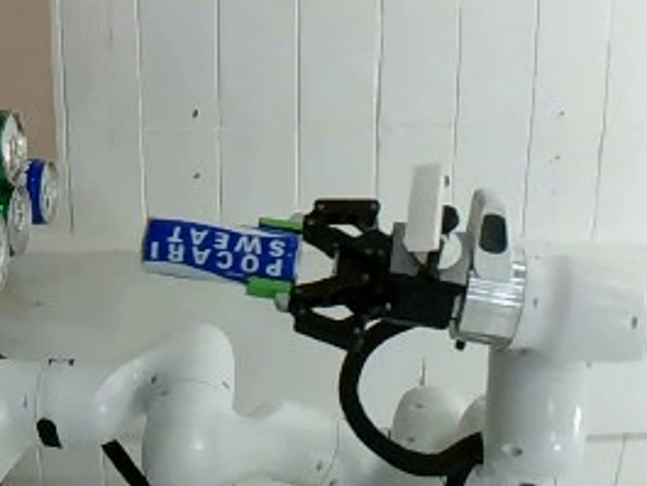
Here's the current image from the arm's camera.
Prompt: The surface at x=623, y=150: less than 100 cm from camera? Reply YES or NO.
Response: NO

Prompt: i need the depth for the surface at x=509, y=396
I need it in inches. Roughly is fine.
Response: 30 in

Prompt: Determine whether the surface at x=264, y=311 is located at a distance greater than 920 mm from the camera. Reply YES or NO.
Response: YES

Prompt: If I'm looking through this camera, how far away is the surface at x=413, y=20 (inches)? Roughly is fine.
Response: 83 in

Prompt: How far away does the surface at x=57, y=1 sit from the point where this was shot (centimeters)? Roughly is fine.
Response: 204 cm

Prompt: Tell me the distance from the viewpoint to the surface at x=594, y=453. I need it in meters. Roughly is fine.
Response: 2.49 m

